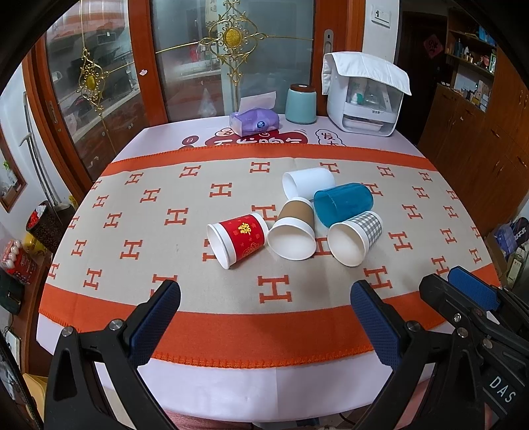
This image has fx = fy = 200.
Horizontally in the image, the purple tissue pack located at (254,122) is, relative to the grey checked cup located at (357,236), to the left.
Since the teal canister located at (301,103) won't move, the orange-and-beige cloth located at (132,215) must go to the right in the image to meet it.
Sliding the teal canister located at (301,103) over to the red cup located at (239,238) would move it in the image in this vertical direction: down.
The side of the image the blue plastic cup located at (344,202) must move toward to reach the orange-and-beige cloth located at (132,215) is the left.
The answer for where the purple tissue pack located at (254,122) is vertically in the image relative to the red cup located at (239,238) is up.
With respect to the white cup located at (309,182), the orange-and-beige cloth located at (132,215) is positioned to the left in the frame.
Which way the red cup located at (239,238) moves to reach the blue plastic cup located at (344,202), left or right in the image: right.
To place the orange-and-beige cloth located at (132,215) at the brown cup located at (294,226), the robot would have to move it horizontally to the right in the image.
